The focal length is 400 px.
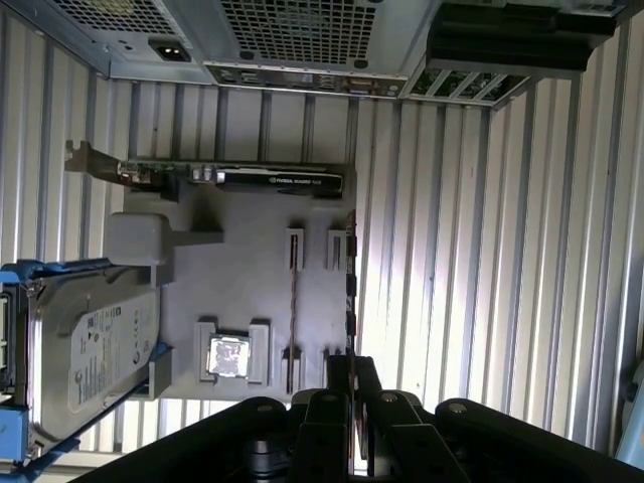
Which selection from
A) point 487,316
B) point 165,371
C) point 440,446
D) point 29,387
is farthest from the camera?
point 487,316

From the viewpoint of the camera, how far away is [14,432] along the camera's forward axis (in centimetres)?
20.2

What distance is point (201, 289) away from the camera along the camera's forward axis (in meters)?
0.352

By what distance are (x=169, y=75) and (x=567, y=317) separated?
418 mm

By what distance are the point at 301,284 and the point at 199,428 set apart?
0.839ft

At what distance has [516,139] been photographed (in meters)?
0.356

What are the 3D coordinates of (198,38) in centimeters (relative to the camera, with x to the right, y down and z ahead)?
(-8.2, -13.7, 26.1)

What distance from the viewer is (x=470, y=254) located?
0.360 meters

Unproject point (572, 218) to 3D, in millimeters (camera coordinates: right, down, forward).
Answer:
(228, -24, 361)

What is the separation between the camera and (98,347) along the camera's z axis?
0.850 ft

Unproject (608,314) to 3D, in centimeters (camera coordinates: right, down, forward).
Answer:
(26.4, 6.4, 36.4)

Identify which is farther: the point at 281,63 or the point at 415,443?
the point at 281,63

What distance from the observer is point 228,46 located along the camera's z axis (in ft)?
0.884

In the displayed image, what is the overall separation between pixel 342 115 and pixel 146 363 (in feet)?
0.890

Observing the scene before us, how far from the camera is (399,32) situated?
9.27 inches

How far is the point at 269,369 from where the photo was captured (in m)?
0.350

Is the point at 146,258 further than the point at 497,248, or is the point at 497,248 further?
the point at 497,248

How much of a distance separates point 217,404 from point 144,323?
0.105 metres

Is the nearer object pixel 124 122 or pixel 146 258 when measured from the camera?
pixel 146 258

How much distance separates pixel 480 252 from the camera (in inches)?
14.17

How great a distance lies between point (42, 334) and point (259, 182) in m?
0.155

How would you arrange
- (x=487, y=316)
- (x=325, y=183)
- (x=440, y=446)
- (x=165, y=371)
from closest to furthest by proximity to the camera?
(x=440, y=446)
(x=325, y=183)
(x=165, y=371)
(x=487, y=316)

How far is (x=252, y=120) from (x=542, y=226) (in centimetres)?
28.1
